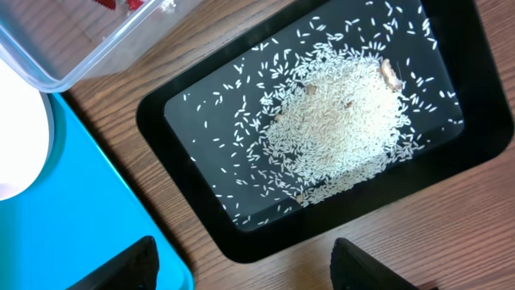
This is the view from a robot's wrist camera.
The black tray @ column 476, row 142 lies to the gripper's right.
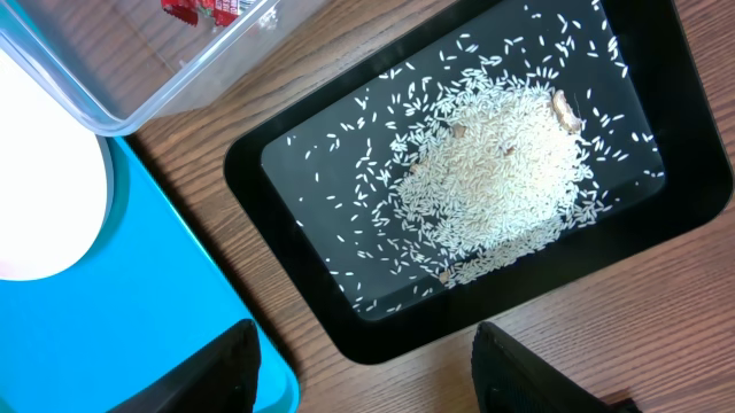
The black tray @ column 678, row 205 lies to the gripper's right.
